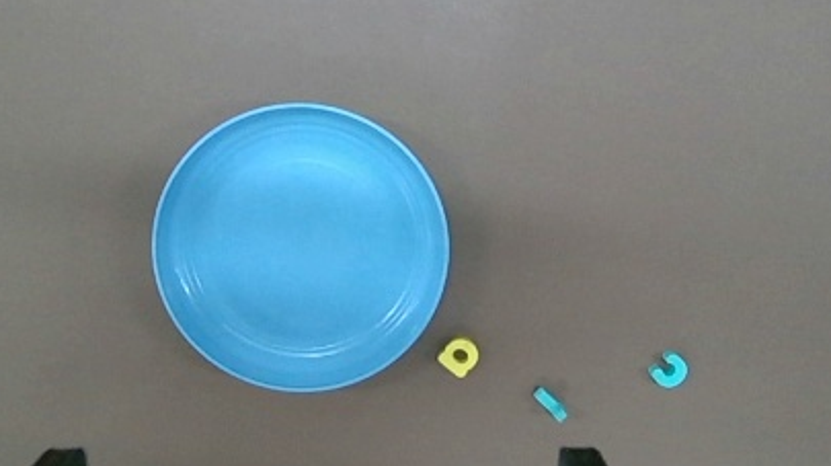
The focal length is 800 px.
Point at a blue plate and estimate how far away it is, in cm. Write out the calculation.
Location: (298, 237)
Endpoints: (152, 248), (448, 248)
Size in pixels = 448 − 152 = 296 px
Physical size ≈ 19.7 cm
Depth = focal length × physical size ÷ size in pixels = 800 × 19.7 ÷ 296 = 53.2 cm
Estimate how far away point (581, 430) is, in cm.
57.8
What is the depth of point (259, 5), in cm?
53.1
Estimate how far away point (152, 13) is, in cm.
53.0
